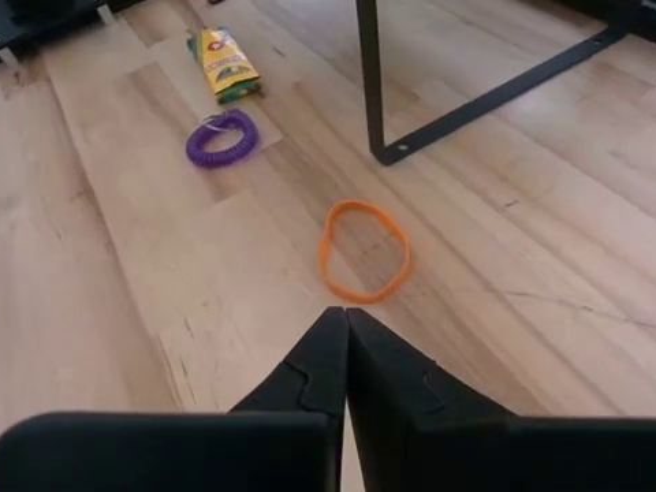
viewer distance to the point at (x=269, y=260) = 0.253 m
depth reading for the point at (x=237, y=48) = 0.365 m
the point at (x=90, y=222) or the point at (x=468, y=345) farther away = the point at (x=90, y=222)
